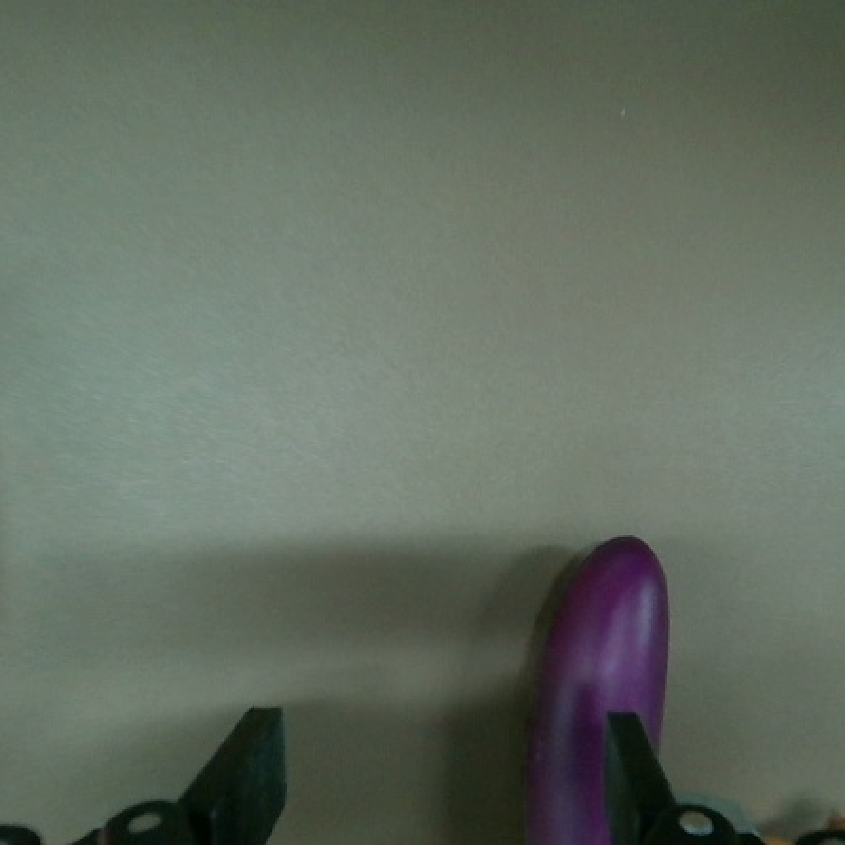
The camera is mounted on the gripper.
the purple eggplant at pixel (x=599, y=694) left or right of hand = right
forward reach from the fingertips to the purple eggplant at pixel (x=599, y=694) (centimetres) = 4.4
